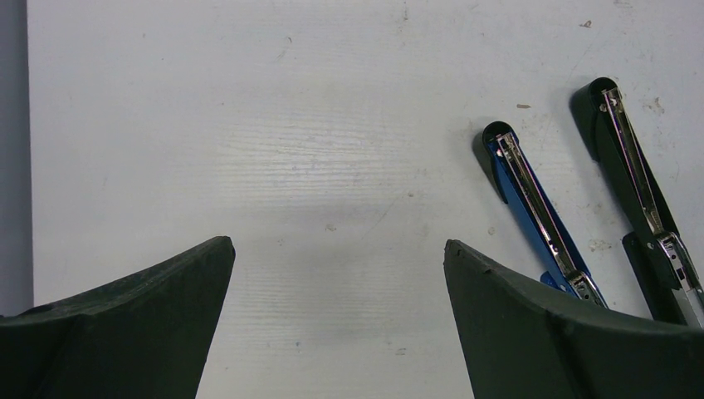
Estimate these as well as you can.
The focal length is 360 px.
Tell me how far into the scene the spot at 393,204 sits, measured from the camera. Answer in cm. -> 29.8 centimetres
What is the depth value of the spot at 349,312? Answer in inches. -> 11.7 inches
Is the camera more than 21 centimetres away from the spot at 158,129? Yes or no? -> yes
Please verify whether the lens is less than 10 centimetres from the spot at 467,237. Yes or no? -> no
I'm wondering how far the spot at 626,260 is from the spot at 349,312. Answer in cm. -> 25.2 centimetres
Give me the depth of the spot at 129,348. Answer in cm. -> 8.0 centimetres
